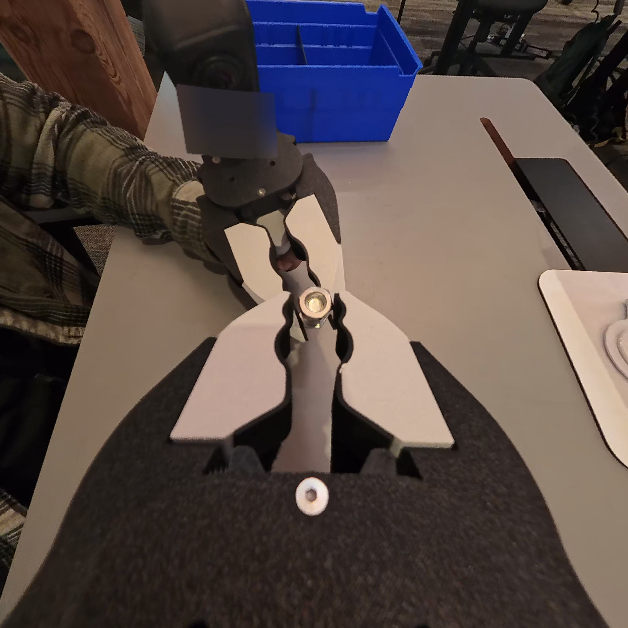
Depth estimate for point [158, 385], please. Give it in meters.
0.075 m.
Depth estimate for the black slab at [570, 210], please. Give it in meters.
0.397 m.
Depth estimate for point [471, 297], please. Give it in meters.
0.318 m.
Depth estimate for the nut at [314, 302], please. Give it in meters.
0.140 m.
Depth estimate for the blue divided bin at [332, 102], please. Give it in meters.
0.371 m.
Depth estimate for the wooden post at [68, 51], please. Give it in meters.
0.486 m.
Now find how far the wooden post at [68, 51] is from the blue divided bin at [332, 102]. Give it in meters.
0.528 m.
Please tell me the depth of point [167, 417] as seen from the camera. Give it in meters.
0.067 m.
